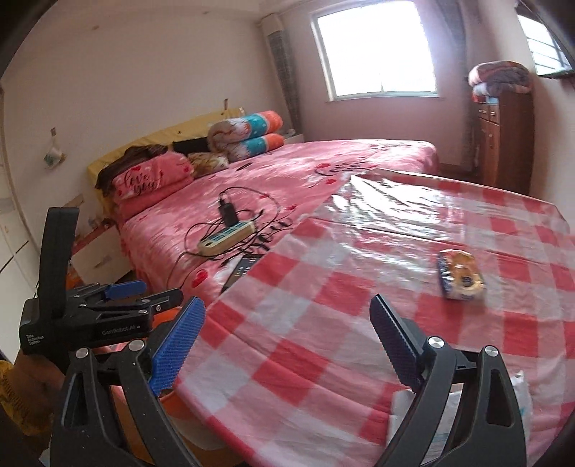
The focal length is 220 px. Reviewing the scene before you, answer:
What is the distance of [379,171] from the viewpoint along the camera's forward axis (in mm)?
504

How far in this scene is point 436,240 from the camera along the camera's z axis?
27.6 cm

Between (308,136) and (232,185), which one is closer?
(232,185)

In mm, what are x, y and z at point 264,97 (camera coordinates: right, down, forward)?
(-348, -1954, 2618)

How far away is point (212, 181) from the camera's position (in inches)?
55.95

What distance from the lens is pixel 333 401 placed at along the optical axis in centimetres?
14.6

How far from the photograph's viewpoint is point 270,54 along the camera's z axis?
2.42m

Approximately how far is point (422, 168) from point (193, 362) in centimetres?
112.0

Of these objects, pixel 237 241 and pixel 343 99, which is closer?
pixel 237 241

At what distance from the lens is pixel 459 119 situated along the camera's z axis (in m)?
1.60

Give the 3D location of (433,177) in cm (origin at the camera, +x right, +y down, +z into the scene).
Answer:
(33.5, -14.1, 42.1)

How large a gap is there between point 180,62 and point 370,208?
2.70m

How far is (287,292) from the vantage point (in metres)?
0.27

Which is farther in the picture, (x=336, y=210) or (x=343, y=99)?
(x=343, y=99)

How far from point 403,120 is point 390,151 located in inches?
58.49

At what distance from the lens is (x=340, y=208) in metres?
0.42

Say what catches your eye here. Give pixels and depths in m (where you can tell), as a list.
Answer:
- white-and-blue wrapper (519, 398)
- blue-and-yellow snack packet (459, 275): 0.197 m

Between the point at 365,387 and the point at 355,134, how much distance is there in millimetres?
2905
